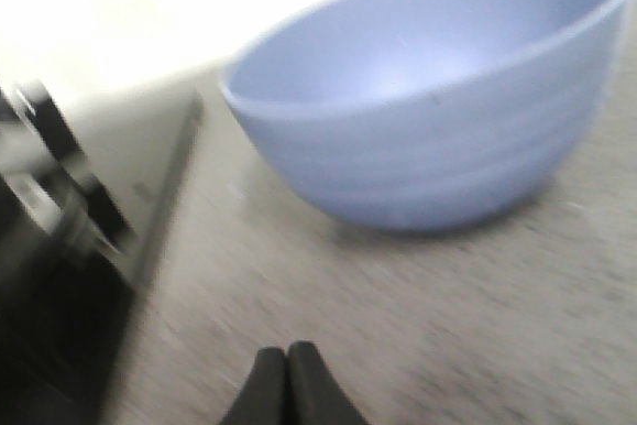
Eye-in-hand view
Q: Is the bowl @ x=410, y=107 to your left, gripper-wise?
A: no
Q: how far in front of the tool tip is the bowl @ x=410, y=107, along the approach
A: Looks like 52 mm.
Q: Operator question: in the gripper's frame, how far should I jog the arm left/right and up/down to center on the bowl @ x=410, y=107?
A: Move the gripper 33 mm to the right and 53 mm up.
